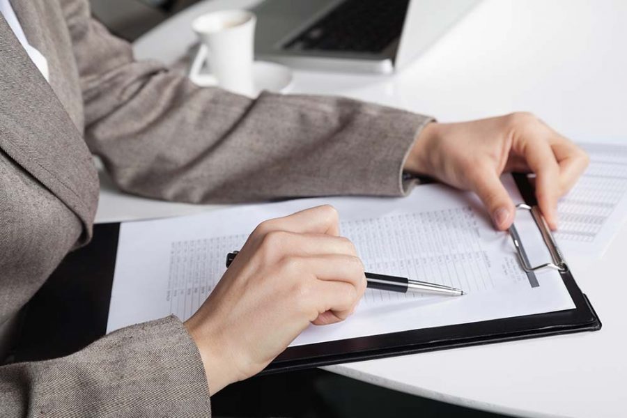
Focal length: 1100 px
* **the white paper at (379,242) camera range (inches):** 29
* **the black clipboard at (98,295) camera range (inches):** 29
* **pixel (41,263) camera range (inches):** 28
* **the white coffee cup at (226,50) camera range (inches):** 37
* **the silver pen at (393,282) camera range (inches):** 26
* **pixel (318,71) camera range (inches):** 39
